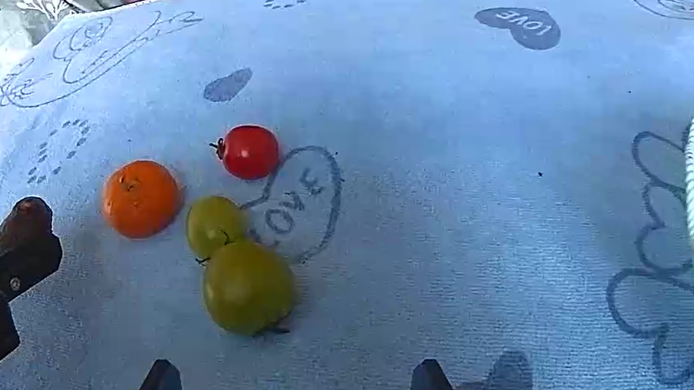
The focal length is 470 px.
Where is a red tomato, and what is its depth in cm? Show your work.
Pixel: (248, 152)
Edges: (225, 167), (274, 137)
Apparent span = √((274 − 225)² + (167 − 137)²) = 57 px
Physical span ≈ 2.9 cm
Depth = focal length × physical span ÷ apparent span = 470 × 2.9 ÷ 57 = 23.9 cm
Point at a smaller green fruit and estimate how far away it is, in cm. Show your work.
Pixel: (214, 218)
Edges: (186, 238), (238, 208)
Apparent span = √((238 − 186)² + (238 − 208)²) = 60 px
Physical span ≈ 2.6 cm
Depth = focal length × physical span ÷ apparent span = 470 × 2.6 ÷ 60 = 20.4 cm
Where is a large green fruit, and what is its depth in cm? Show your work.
Pixel: (248, 279)
Edges: (229, 243), (265, 329)
Apparent span = √((265 − 229)² + (329 − 243)²) = 93 px
Physical span ≈ 3.5 cm
Depth = focal length × physical span ÷ apparent span = 470 × 3.5 ÷ 93 = 17.7 cm
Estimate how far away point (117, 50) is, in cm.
37.9
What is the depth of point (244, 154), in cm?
22.7
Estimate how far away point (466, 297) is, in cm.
17.3
